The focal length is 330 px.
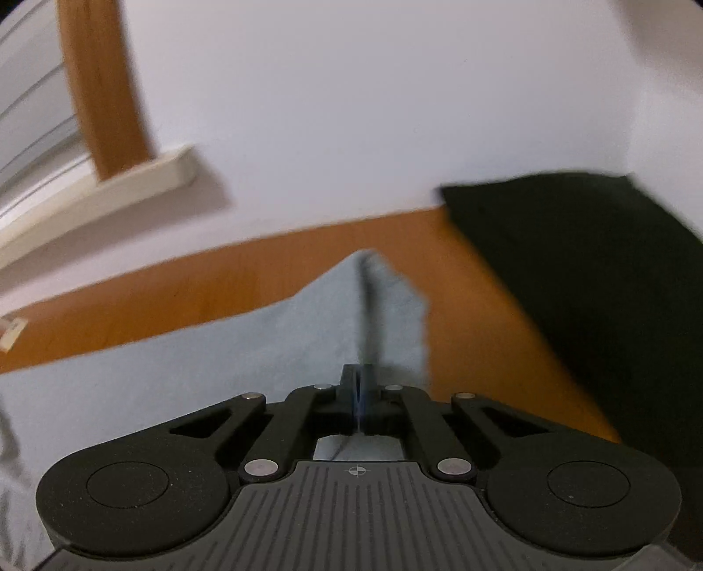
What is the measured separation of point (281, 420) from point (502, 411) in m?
0.06

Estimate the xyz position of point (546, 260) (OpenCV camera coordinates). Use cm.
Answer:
(14.5, -2.7, 22.8)

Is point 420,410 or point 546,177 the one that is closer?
point 420,410

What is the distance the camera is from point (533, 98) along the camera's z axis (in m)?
0.29

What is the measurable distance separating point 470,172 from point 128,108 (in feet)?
1.17

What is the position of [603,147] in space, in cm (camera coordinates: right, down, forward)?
(34.0, -20.8, 33.3)

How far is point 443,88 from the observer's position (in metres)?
0.27

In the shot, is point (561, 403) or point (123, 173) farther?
point (123, 173)

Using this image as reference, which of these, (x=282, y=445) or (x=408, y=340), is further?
(x=408, y=340)

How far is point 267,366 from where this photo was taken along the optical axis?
18.6 centimetres

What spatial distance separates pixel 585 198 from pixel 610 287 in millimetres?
149

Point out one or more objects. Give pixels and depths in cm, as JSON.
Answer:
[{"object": "grey sweater", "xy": [246, 351], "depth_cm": 19.6}, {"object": "black cloth", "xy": [571, 272], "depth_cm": 21.4}, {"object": "table", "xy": [184, 281], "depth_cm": 28.4}]

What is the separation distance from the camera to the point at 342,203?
331 millimetres

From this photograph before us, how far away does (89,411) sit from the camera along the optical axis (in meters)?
0.17

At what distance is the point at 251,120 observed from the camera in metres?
0.26

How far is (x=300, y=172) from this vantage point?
0.992 ft

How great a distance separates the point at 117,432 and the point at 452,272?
0.27 m

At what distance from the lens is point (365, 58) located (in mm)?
243
